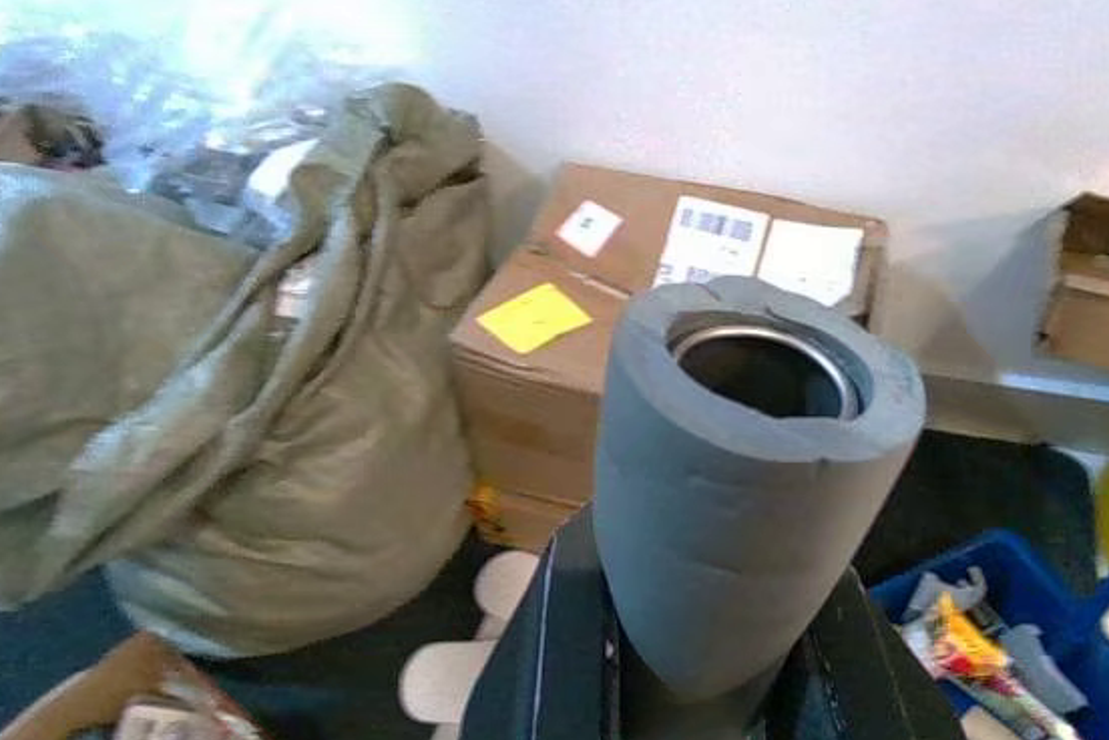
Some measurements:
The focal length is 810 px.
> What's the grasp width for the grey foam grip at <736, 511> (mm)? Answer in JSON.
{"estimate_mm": 24}
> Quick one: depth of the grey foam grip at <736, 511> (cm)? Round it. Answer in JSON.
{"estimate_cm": 6}
